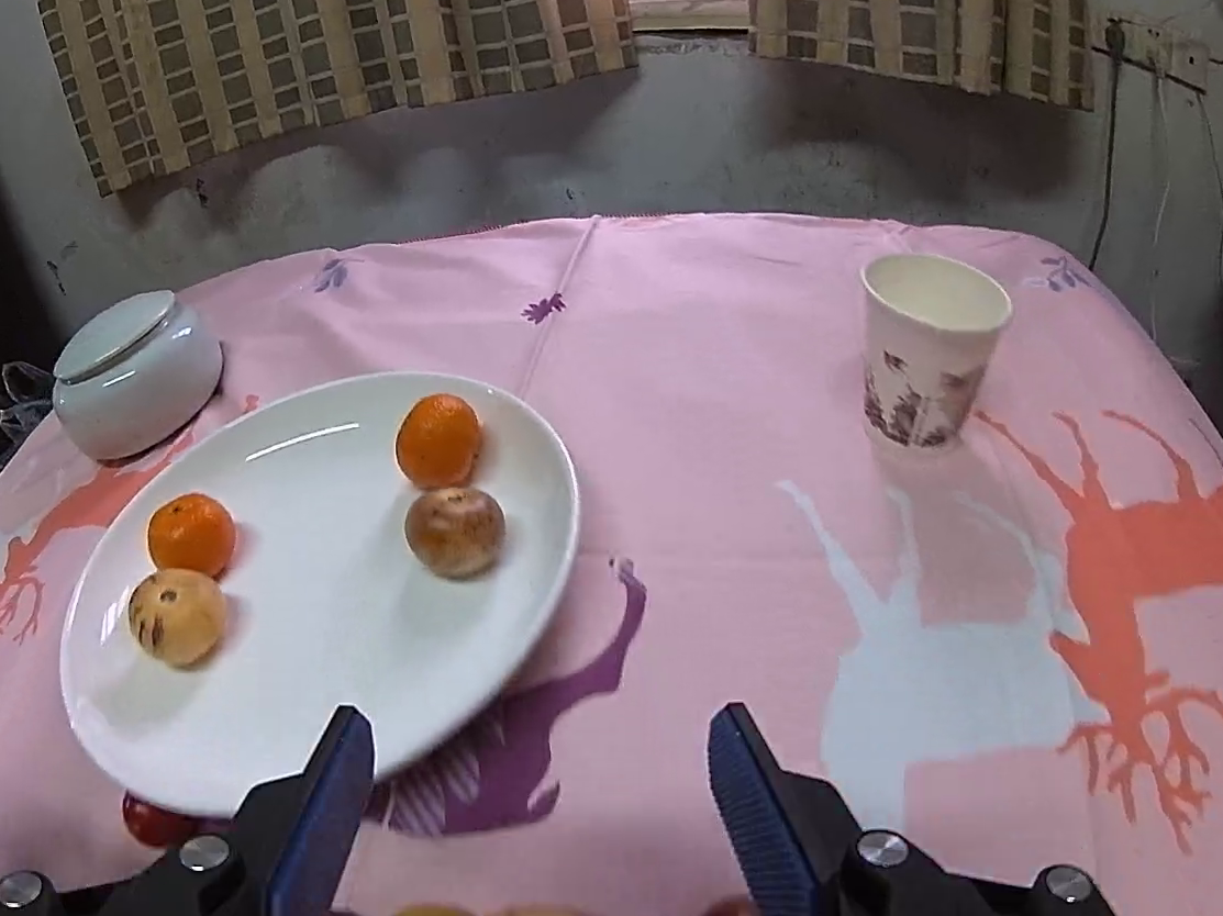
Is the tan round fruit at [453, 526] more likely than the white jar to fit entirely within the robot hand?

yes

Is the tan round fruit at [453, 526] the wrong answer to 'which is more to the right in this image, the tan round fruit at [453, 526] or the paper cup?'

yes

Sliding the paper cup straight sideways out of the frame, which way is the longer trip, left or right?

left

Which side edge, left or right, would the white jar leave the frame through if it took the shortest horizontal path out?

left

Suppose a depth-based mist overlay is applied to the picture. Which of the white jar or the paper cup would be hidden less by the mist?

the paper cup

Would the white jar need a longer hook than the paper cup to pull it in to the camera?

yes

